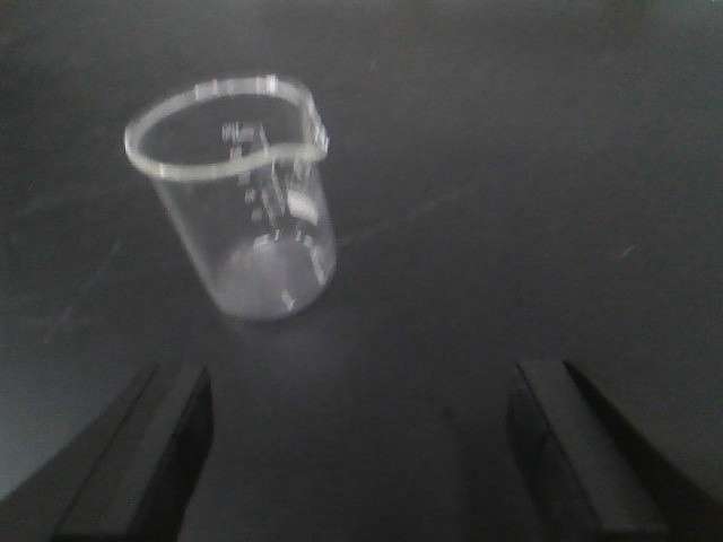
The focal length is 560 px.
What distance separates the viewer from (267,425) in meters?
0.182

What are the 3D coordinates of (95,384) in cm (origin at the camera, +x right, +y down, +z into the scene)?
(-9.3, 4.6, 19.6)

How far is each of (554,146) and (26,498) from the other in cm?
23.1

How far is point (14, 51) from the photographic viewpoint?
409 millimetres

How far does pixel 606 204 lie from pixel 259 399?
155 millimetres

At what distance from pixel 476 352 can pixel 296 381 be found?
2.42 inches

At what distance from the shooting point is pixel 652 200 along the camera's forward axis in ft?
0.755

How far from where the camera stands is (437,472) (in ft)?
0.547

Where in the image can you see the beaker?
(243, 203)

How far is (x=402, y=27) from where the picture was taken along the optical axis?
35.0 cm

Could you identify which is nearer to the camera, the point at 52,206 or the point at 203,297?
the point at 203,297

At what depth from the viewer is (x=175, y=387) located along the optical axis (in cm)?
10.2

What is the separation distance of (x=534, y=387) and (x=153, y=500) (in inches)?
2.54

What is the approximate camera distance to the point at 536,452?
96 mm

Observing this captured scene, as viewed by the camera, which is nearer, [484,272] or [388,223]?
[484,272]

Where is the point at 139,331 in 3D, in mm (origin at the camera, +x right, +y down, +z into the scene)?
(-83, 30, 210)

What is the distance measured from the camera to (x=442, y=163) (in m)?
0.249

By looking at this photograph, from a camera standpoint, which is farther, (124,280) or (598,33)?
(598,33)
